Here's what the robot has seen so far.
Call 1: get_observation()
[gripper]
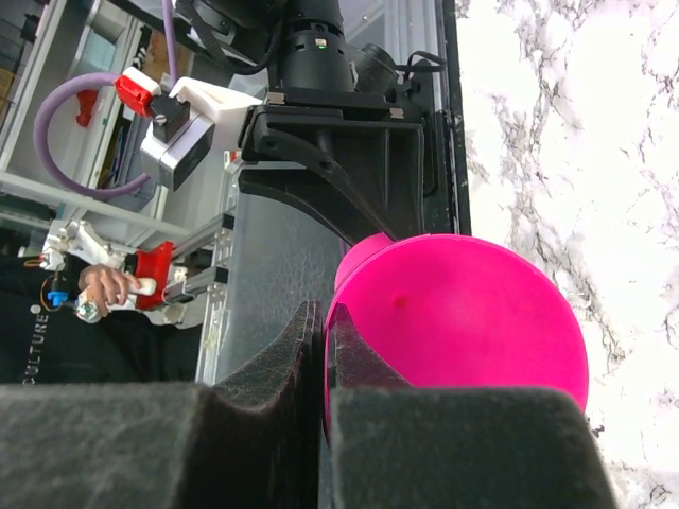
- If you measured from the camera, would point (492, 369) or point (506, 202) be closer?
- point (492, 369)
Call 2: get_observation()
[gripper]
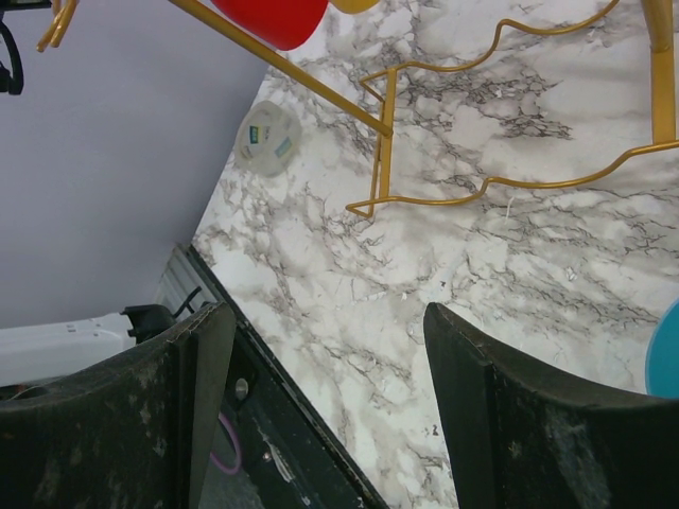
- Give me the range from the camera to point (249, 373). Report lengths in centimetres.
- 59.0 centimetres
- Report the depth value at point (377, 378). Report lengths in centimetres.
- 44.1 centimetres
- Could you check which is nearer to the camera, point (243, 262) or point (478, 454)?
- point (478, 454)
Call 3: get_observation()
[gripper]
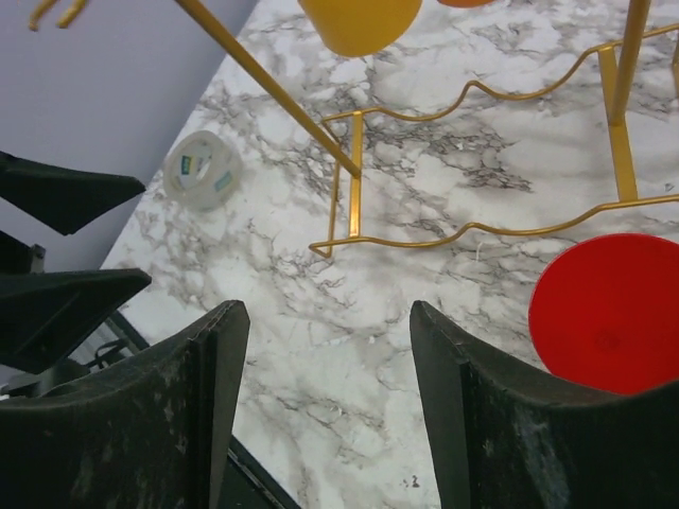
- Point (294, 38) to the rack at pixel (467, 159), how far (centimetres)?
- 35.9 centimetres
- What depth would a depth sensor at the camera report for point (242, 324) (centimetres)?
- 14.5 centimetres
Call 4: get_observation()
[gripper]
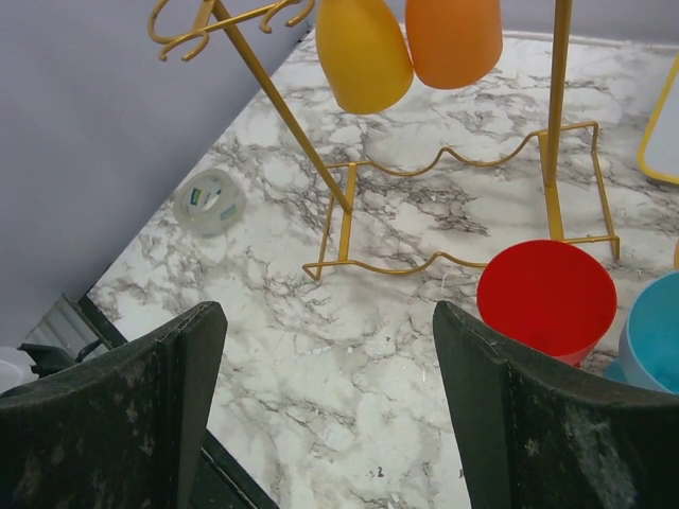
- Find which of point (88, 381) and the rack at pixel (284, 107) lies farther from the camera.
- the rack at pixel (284, 107)
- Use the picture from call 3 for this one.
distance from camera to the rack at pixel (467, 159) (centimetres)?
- 43.2 centimetres
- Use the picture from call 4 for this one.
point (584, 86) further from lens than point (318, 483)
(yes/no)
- yes
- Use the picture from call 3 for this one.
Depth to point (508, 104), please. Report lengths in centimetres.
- 42.9 centimetres
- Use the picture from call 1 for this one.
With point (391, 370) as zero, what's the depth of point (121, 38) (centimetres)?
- 211.6 centimetres
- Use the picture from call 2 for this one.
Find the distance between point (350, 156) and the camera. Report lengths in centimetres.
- 53.7 centimetres
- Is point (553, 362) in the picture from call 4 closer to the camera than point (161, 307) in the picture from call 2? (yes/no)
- yes
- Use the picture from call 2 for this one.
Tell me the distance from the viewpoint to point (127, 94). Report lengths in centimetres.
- 66.8 centimetres
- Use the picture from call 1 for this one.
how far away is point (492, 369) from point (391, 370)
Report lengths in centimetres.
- 8.3 centimetres
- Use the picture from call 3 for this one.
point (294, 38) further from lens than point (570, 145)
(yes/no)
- yes
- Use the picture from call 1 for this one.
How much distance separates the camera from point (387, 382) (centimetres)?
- 7.7 centimetres
